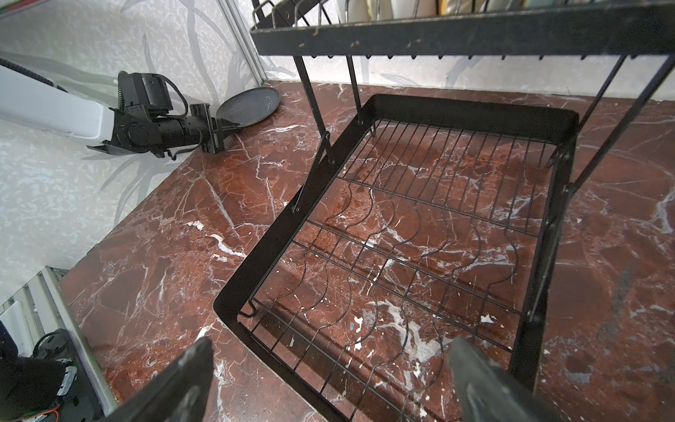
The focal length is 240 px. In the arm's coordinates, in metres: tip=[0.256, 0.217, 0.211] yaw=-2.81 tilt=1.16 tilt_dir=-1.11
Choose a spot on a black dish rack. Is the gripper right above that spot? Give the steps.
Black dish rack: pixel (278, 233)
Going straight down, the gripper lands at: (384, 391)
Gap right in the picture ≈ -0.118 m
Gap up in the picture ≈ 0.164 m
Picture right, in the arm's axes = (cos(yaw), sin(yaw)) = (cos(-2.81), sin(-2.81)) = (-0.946, -0.326)
Picture up, in the arm's axes = (-sin(yaw), cos(yaw)) = (0.326, -0.946)
Move = gap right × picture right + gap up × picture up = -0.118 × (-0.946, -0.326) + 0.164 × (0.326, -0.946) = (0.165, -0.117) m
Goal = tip + move = (0.256, 0.217) + (0.165, -0.117) = (0.421, 0.100) m
Distance to move = √(0.165² + (-0.117)²) = 0.202 m
Lined up (within 0.02 m)? 0.202 ≥ 0.02, so no
